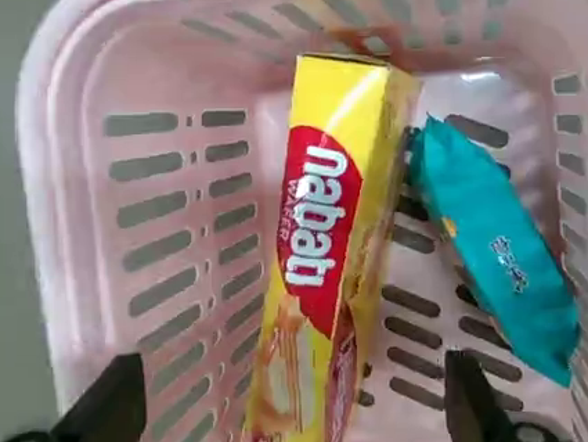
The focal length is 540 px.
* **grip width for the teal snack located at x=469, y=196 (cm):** 3.6
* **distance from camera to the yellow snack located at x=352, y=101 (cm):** 20.1
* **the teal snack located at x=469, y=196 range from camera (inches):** 9.5
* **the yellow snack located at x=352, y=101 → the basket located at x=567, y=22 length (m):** 0.079
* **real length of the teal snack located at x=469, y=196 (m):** 0.135
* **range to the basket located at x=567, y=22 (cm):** 18.2
